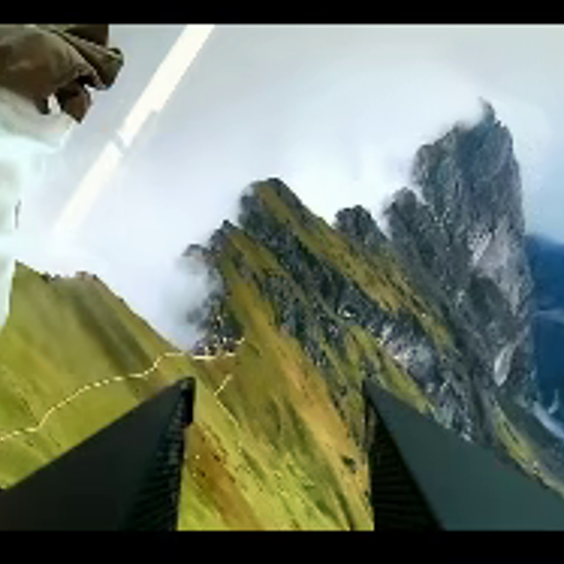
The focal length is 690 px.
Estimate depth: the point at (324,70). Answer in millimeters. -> 913 millimeters
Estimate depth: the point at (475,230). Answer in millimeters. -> 772 millimeters
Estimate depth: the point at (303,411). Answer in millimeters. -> 703 millimeters
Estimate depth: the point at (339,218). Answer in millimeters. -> 806 millimeters
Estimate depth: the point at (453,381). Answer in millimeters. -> 698 millimeters
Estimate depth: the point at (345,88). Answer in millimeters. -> 891 millimeters
